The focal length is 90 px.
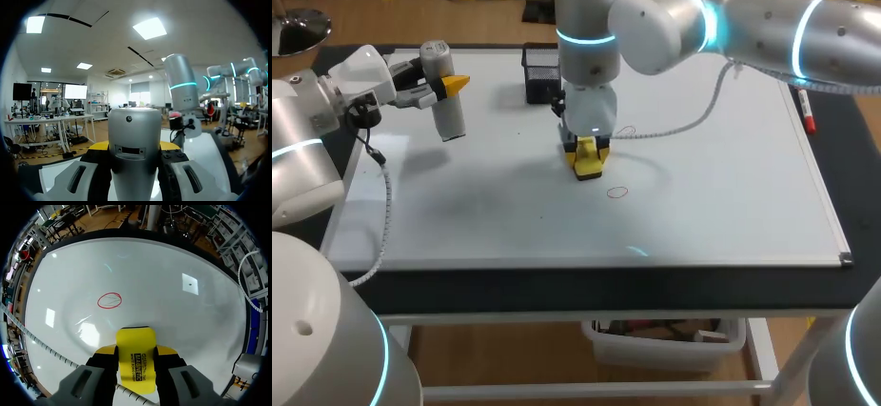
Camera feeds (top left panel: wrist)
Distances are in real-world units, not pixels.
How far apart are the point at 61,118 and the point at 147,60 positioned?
3307mm

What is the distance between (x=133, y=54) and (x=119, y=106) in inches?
156.90

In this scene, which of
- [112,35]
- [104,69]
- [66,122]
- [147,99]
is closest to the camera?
[112,35]

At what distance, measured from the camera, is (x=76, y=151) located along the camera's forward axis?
1395mm

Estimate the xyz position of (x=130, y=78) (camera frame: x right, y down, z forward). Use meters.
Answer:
(-0.307, -1.490, 5.114)

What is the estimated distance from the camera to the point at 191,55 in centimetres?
234.1

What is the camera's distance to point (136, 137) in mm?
69

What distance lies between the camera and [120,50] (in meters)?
2.407

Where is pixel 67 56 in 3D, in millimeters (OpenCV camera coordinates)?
(-2347, -1616, 2011)

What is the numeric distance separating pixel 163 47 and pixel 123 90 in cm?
449.2

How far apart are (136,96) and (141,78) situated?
1.348 metres

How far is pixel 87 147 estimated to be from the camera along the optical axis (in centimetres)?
167.5

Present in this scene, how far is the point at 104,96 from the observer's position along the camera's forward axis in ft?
17.115

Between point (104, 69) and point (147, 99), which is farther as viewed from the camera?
point (147, 99)

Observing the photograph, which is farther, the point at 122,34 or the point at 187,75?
the point at 122,34

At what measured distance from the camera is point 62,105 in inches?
139.77

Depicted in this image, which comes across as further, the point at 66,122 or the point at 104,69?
the point at 104,69

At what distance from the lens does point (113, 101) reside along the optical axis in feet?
18.611

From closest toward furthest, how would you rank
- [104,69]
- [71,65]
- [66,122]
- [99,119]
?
[66,122] < [71,65] < [104,69] < [99,119]

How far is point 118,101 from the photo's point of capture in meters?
5.988

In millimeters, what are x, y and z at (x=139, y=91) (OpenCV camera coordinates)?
(238, -776, 5839)

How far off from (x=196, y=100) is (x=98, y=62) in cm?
368.5

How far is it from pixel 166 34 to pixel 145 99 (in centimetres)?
434.6
